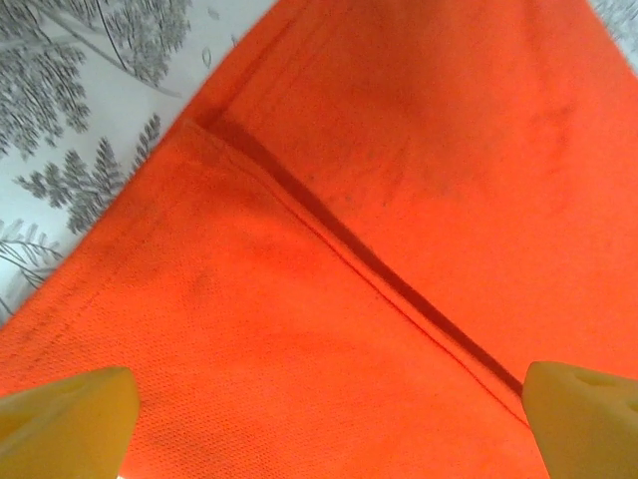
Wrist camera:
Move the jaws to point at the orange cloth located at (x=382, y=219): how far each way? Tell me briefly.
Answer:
26 millimeters to the right and 0 millimeters up.
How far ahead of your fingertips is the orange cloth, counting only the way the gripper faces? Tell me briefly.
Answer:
101 millimeters more.
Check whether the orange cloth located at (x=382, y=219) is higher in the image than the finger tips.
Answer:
Yes.
